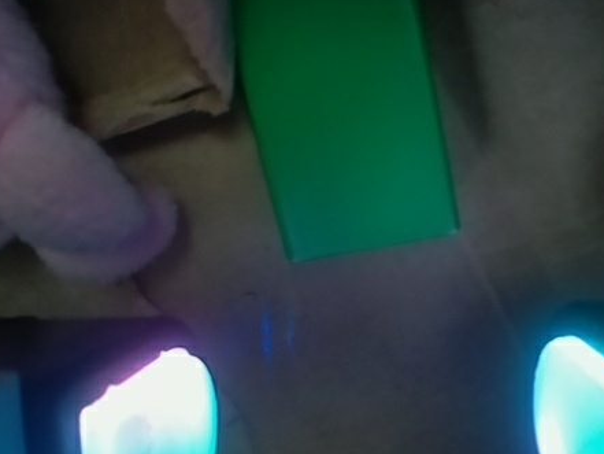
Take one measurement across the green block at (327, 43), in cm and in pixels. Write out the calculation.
True span ~ 3.0 cm
Edge pixels: (238, 60), (419, 26)
Span in pixels = sqrt((419 - 238)**2 + (60 - 26)**2) = 184 px
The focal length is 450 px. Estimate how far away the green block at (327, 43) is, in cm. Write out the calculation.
Distance from the camera = focal length * true span / span in pixels = 450 * 3.0 / 184 = 7.3 cm
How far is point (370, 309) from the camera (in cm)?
9.5
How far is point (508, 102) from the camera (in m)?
0.088
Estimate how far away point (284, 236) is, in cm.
8.1
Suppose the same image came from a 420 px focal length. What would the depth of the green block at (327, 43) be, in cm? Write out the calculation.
Distance from the camera = focal length * true span / span in pixels = 420 * 3.0 / 184 = 6.8 cm
